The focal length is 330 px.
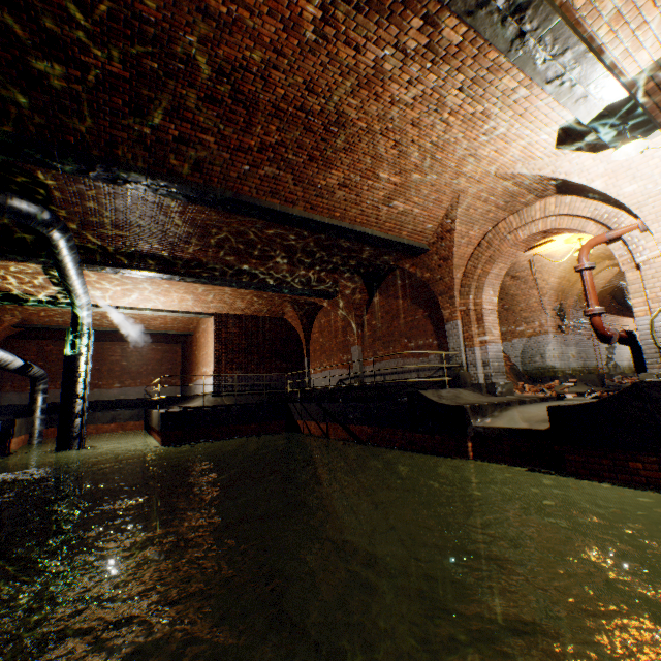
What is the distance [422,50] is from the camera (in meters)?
4.22

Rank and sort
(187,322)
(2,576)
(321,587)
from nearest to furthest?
(321,587) → (2,576) → (187,322)

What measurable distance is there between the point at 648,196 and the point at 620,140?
129 cm

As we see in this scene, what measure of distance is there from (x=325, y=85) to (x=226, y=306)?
1202cm

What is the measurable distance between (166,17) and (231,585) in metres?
12.9

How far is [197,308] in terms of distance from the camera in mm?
15289

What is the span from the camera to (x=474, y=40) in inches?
159

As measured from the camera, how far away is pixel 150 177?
19.4ft

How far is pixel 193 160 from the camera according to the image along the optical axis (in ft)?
19.4

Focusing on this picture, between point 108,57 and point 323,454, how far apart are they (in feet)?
37.5

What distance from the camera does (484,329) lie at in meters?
9.34

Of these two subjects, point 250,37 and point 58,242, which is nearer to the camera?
point 250,37

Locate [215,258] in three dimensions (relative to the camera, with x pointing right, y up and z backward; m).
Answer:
(-3.61, 2.25, -10.35)

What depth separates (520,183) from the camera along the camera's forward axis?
741 cm

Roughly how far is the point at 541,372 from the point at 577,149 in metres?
9.03

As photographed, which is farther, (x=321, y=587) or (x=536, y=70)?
(x=321, y=587)

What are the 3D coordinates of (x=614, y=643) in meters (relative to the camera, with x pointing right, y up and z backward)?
(4.16, -4.60, -4.85)

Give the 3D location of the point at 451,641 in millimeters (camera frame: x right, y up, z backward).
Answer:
(2398, -6154, -6531)

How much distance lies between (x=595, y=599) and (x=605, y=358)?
13250 mm

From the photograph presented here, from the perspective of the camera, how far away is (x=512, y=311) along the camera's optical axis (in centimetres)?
1366

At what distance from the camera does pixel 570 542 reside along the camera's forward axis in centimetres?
554

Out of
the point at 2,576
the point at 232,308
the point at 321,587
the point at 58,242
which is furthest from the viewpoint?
the point at 232,308

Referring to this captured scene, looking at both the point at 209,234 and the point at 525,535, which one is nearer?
the point at 525,535
